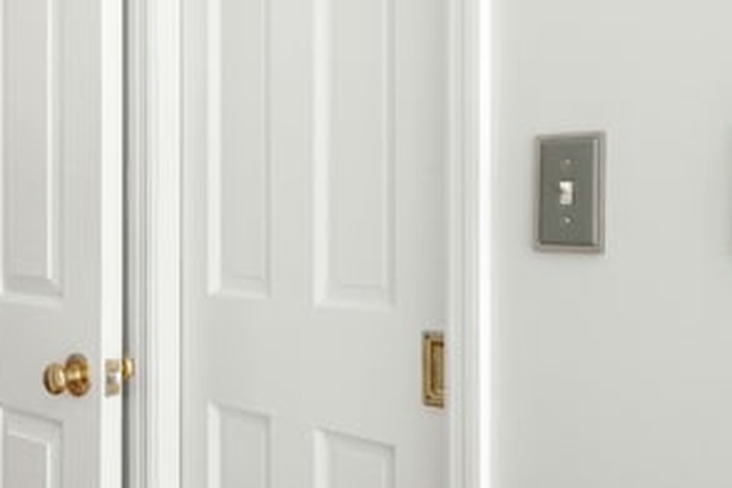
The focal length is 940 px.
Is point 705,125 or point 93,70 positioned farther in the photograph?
point 93,70

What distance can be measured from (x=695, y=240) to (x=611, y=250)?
0.09 m

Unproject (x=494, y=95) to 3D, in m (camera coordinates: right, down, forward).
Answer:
(0.14, -0.17, 1.05)

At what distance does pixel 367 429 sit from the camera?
1.24m

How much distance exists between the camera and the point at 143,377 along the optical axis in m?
1.51

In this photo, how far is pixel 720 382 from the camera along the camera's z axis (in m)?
0.88

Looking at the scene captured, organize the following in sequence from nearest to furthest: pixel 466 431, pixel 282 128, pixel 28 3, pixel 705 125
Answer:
pixel 705 125
pixel 466 431
pixel 282 128
pixel 28 3

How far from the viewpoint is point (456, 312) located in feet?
3.51

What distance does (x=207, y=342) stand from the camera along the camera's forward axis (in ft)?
4.82

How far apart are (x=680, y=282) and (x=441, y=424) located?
0.37m

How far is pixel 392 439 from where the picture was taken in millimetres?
1215

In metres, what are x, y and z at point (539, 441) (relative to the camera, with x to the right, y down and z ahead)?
(0.19, 0.21, 1.03)

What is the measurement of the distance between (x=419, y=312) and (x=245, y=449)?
42 cm

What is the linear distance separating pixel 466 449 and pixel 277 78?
0.58 meters

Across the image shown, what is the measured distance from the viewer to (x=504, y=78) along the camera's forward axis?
104cm

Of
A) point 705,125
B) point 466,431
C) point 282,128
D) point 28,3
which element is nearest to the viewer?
point 705,125

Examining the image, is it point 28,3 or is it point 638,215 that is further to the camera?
point 28,3

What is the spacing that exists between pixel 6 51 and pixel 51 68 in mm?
143

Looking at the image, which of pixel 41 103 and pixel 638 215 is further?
pixel 41 103

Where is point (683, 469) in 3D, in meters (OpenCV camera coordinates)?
(0.31, 0.22, 0.91)

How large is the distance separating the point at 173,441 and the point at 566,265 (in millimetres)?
787

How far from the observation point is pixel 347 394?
127 centimetres

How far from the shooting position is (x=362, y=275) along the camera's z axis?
1.25 metres
